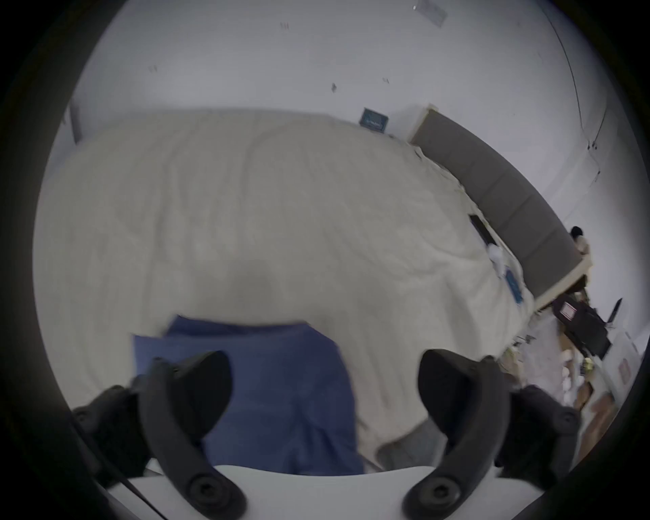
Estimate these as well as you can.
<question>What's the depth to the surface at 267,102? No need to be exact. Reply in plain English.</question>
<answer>It's about 29 inches away.</answer>
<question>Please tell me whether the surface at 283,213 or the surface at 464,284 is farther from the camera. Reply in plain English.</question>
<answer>My answer is the surface at 464,284.</answer>
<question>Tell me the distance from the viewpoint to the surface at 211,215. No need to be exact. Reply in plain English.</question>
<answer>It's about 11 inches away.</answer>
